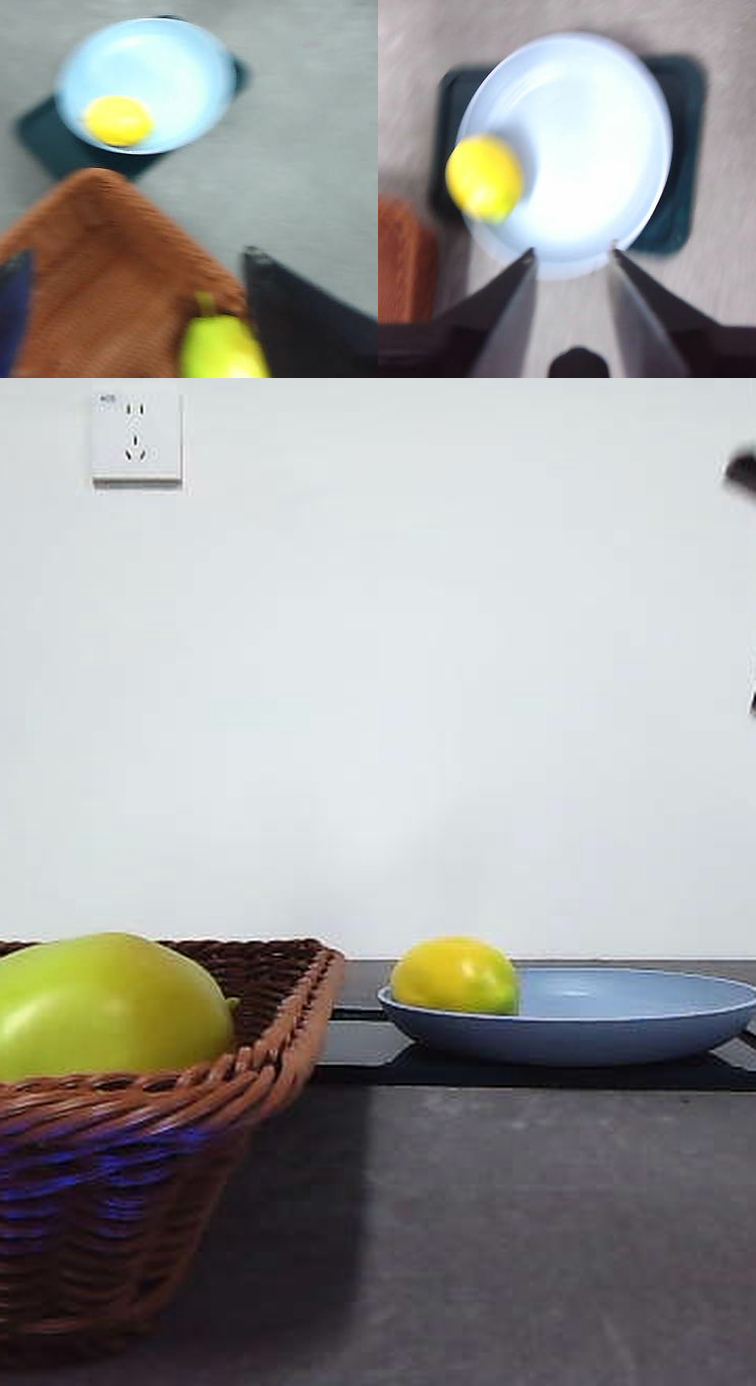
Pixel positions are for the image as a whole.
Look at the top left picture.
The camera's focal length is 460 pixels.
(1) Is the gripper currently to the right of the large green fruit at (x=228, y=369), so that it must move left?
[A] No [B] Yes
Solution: A
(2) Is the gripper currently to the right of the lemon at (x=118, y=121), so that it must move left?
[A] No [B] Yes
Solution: B
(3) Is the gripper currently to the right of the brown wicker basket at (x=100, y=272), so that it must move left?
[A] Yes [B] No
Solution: A
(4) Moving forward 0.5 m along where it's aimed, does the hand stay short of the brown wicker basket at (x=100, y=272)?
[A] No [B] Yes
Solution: A
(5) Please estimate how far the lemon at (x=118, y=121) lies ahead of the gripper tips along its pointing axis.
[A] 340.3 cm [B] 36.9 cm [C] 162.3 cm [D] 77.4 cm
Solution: B
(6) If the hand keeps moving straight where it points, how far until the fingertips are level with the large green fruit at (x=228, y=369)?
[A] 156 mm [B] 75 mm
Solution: A
